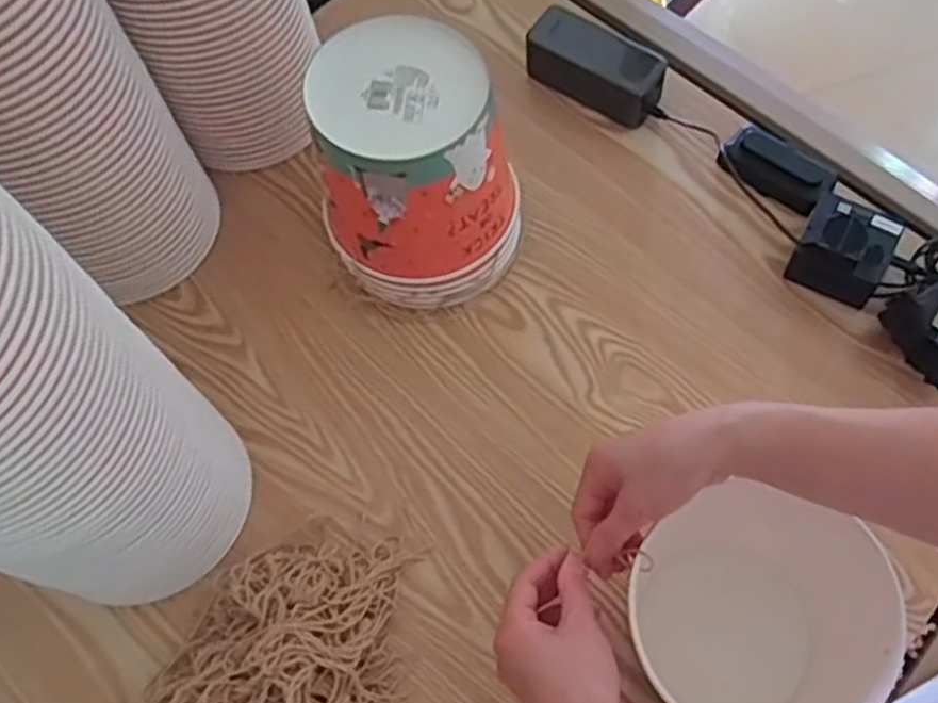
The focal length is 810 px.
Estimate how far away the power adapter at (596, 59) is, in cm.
78.2
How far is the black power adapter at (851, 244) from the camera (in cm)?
71.3
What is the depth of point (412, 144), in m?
0.58
